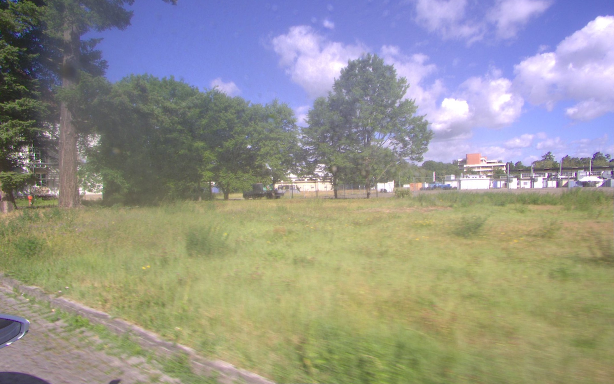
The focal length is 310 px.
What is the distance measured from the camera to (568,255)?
658 centimetres

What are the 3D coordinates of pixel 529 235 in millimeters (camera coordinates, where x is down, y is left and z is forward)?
(1009, -6279, 8867)

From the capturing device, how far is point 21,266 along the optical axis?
5805 mm

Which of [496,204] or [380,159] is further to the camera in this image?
[380,159]

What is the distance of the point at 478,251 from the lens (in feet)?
22.6

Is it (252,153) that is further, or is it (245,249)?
(252,153)

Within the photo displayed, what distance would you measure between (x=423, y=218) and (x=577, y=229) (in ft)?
15.6

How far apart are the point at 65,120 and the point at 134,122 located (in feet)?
14.6

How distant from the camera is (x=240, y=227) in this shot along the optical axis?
1015 centimetres

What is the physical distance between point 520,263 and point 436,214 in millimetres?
7771

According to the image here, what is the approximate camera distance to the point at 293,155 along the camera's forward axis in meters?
34.8

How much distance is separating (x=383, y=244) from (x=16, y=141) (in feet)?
60.2

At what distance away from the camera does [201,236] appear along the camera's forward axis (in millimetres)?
6369

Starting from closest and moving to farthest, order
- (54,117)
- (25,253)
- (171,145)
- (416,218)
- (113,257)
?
(113,257), (25,253), (416,218), (54,117), (171,145)

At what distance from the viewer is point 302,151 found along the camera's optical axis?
1170 inches

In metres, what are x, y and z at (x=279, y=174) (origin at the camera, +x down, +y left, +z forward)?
(-2.07, 2.60, 29.22)

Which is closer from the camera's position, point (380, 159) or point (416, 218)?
point (416, 218)

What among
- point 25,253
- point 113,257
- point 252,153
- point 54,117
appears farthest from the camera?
point 252,153

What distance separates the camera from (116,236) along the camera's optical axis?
7.36 meters

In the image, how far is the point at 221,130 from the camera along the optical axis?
30.9 metres

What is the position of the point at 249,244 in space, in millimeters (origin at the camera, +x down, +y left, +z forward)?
(1042, 1338, 7255)

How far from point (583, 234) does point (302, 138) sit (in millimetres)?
21025

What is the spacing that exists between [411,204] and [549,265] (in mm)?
14122
